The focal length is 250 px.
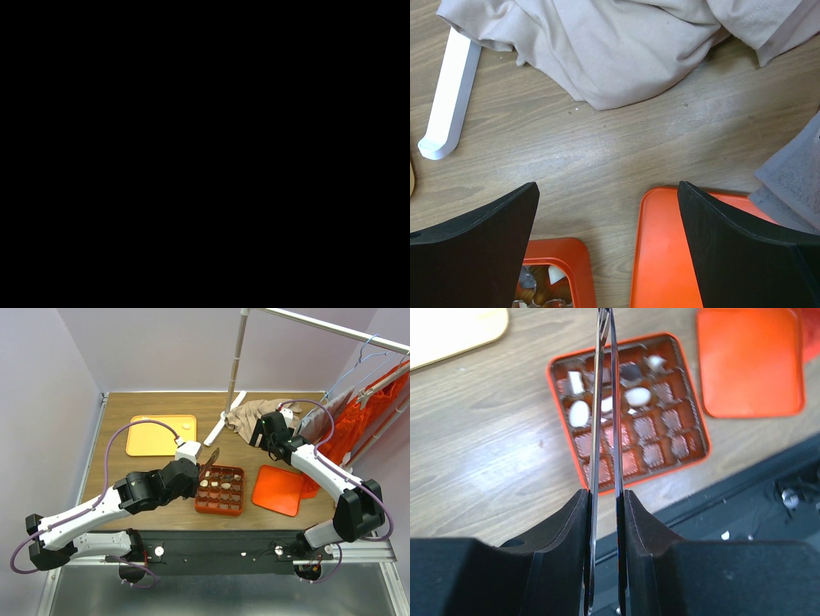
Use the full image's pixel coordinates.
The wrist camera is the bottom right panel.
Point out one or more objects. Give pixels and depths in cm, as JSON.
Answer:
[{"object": "chocolate", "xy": [578, 413], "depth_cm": 35.0}]

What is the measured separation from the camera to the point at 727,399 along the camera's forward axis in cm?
41.1

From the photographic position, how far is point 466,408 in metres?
0.347

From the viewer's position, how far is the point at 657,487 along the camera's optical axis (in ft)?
1.285

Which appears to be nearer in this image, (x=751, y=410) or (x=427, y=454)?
(x=427, y=454)

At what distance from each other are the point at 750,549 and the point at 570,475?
0.348m

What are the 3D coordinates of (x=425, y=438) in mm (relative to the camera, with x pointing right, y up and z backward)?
(-262, 36, -338)

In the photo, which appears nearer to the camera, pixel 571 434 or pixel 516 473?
pixel 571 434

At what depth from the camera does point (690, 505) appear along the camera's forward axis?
404 mm

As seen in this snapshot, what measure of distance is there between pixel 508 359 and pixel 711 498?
376 millimetres

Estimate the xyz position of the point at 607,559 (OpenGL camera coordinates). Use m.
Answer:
(-0.014, -0.142, -0.379)

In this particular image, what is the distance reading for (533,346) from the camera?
0.363m

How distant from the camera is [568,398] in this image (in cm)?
34.6

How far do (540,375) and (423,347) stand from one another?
0.511ft

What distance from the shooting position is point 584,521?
0.122 meters

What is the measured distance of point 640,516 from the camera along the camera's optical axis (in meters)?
0.101

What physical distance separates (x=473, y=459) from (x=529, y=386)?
0.129m

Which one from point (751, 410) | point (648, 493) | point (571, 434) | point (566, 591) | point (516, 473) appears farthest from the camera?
point (751, 410)
